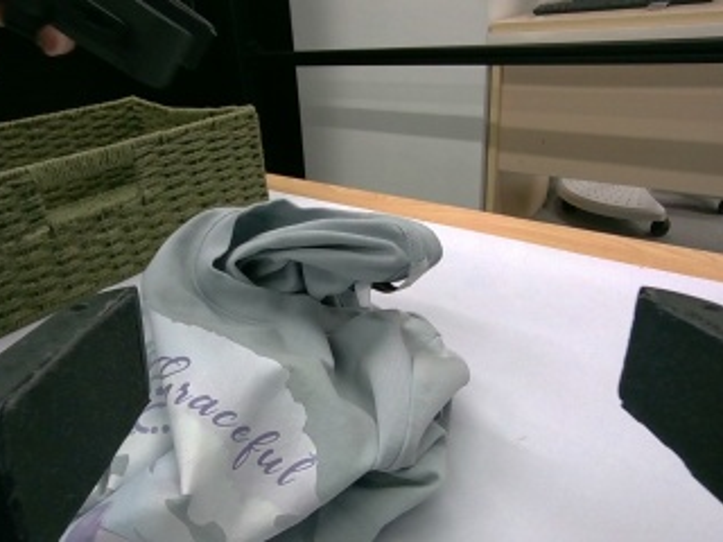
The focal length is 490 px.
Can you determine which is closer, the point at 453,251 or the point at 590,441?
the point at 590,441

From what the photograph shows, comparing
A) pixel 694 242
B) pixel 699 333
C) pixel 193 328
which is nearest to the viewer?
pixel 699 333

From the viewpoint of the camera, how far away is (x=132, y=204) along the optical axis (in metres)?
0.429

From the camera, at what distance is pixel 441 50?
3.775ft

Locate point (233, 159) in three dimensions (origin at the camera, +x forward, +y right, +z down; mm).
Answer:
(505, -133, -117)

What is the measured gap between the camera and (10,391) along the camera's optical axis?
0.056m

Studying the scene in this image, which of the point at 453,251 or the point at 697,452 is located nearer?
the point at 697,452

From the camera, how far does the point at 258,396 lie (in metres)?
0.181

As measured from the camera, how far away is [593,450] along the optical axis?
0.807ft

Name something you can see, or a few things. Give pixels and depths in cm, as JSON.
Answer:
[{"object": "garment", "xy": [290, 339], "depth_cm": 21.9}]

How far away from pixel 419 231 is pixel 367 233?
0.026 metres

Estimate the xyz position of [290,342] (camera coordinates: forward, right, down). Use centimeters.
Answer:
(21.8, -3.2, 3.2)

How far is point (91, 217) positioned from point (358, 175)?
1416 mm

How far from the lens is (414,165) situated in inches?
64.54

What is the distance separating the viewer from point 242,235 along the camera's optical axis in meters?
0.249

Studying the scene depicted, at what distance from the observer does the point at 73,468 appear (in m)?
0.066

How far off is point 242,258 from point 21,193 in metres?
0.238

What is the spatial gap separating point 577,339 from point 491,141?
1.256m
